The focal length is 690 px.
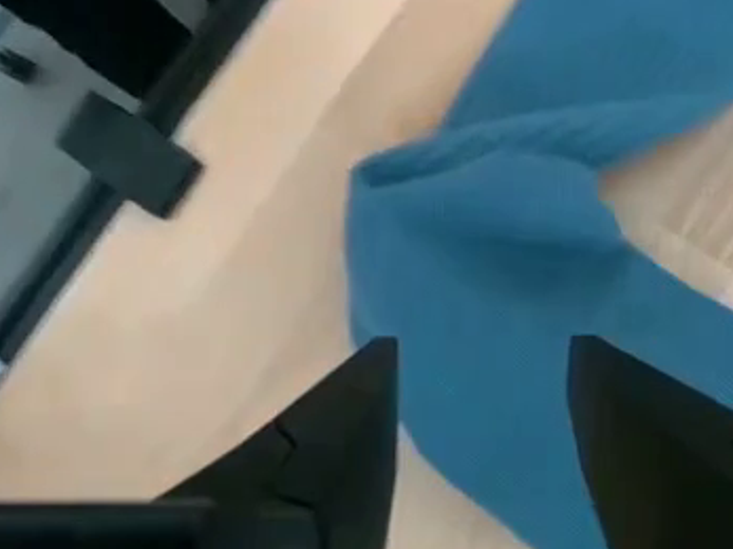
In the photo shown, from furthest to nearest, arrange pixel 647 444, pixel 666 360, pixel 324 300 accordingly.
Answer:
pixel 324 300 → pixel 666 360 → pixel 647 444

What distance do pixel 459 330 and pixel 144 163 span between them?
0.136 metres

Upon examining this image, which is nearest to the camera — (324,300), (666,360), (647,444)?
(647,444)

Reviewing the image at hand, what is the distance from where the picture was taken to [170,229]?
25.8cm

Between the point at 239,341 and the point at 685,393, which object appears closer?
the point at 685,393

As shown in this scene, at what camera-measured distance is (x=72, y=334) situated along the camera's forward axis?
0.868ft

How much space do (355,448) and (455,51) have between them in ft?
0.628

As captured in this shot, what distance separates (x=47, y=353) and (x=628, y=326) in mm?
209

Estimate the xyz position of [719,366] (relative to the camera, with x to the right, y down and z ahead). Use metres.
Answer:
(0.102, 0.027, 0.192)

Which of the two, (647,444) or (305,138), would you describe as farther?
(305,138)

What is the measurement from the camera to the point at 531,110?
221mm

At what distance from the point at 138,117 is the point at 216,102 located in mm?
29

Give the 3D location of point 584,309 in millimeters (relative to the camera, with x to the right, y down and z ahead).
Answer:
(65, 10, 199)

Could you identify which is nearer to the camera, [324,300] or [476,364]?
[476,364]

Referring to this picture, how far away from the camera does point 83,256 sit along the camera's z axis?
268 millimetres

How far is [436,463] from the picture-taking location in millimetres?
199

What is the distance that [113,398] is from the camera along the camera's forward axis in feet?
0.838

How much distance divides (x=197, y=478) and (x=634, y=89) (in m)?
0.195

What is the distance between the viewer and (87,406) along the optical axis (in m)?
0.258

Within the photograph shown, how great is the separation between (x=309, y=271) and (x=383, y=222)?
5.6 centimetres

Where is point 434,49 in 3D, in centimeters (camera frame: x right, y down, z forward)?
(2.4, -7.9, 23.6)

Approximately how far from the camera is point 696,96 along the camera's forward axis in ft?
0.677

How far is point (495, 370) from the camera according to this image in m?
0.199
